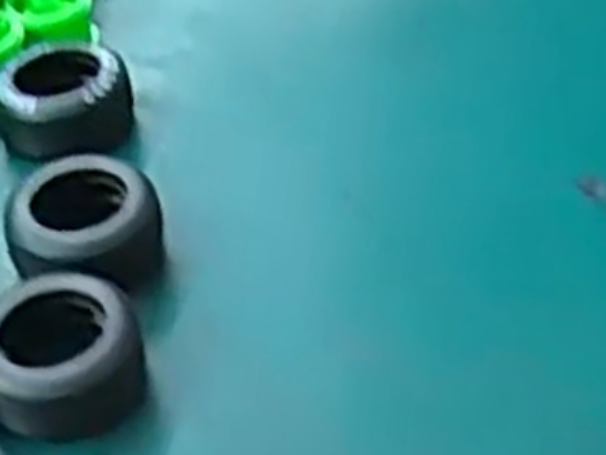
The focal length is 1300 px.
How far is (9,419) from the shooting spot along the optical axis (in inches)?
14.61

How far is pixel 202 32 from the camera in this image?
53.1cm

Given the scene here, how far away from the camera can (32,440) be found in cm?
36.7

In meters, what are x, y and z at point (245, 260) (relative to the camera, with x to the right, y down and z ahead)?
(-0.019, 0.011, 0.438)

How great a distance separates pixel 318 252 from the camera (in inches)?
17.40

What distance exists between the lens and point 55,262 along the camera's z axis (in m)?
0.402

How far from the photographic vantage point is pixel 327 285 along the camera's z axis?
433 millimetres

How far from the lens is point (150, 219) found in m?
0.411

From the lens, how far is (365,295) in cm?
42.7

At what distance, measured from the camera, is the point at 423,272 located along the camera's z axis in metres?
0.430
